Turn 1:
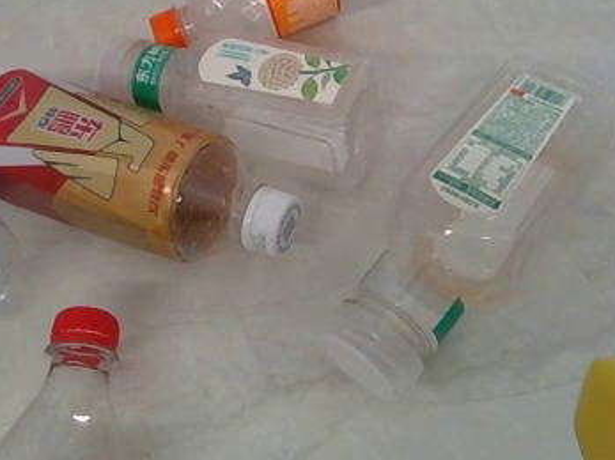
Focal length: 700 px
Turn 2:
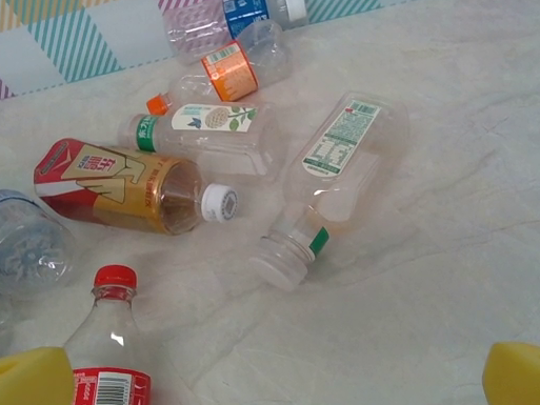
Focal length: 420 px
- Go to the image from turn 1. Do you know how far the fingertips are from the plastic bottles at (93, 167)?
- ~24.8 centimetres
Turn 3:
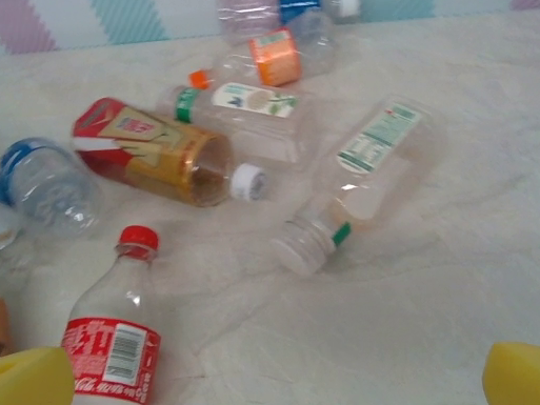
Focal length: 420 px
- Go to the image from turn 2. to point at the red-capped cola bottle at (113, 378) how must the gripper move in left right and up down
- 9.6 centimetres left, 12.6 centimetres down
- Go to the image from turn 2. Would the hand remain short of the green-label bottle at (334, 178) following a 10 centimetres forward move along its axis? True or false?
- true
